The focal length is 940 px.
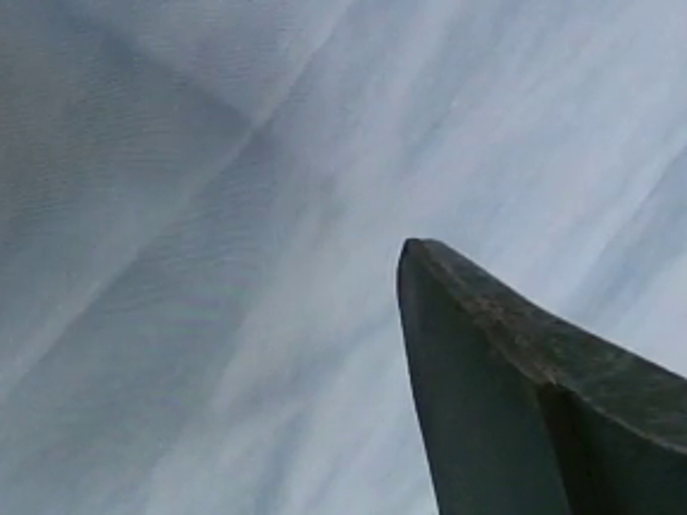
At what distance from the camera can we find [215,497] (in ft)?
0.707

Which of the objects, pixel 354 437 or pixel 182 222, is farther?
pixel 354 437

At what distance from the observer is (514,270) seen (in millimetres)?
228

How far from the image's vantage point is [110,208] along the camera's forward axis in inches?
6.63

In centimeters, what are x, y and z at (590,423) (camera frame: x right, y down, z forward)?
(2.4, 1.6, 9.6)

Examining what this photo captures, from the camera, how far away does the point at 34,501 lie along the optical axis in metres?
0.191

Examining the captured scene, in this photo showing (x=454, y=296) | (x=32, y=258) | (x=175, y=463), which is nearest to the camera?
(x=454, y=296)

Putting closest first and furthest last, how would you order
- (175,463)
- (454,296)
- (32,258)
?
(454,296), (32,258), (175,463)

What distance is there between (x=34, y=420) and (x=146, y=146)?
60mm

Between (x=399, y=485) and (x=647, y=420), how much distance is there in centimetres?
16.6

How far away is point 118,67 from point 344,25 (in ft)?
0.146

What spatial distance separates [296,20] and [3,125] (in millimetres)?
56

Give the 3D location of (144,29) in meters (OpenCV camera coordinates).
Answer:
(-0.034, -0.039, 0.155)

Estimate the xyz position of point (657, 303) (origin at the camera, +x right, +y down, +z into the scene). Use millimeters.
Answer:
(82, 12, 262)

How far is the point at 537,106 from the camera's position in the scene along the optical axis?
208mm

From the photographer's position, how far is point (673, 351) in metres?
0.275

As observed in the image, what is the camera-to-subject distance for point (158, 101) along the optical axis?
163 mm

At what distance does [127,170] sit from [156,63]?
2.1 cm

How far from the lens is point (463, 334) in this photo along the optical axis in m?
0.135

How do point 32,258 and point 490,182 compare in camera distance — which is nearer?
point 32,258

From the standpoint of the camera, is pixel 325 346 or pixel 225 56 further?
pixel 325 346

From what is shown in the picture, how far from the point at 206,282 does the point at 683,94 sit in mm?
124

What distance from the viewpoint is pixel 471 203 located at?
212 mm
